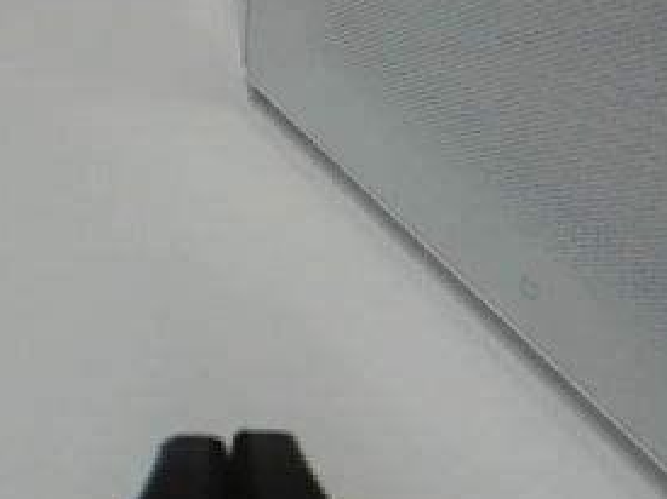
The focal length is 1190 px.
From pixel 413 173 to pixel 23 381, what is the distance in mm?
119

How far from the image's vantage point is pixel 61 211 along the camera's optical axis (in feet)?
1.106

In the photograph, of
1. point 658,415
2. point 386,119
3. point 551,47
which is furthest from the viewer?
point 386,119

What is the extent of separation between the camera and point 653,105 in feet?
0.796

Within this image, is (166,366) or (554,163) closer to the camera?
(554,163)

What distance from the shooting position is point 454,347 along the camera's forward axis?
319 millimetres

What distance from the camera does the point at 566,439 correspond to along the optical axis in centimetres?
30.4

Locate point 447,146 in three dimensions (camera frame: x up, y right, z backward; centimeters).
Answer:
(2.6, 2.9, -30.9)

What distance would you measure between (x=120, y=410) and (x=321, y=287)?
6.6 centimetres

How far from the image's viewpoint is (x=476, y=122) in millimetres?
292

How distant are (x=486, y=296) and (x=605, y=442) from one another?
0.157ft

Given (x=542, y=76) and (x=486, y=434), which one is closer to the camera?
(x=542, y=76)

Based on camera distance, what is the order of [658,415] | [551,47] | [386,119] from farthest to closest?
[386,119] > [658,415] > [551,47]

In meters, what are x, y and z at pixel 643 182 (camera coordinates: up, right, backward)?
(0.014, 0.064, -0.254)

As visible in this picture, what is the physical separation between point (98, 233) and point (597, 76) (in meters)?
0.149

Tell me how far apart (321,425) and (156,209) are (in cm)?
8.4

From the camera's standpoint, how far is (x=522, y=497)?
0.292m

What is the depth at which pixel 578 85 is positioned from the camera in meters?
0.257

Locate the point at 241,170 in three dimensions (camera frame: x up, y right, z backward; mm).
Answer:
(23, -27, -354)

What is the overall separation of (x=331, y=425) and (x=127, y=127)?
119mm

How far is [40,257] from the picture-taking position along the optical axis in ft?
1.070

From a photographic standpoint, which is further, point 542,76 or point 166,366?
point 166,366

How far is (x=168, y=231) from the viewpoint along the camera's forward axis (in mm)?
336
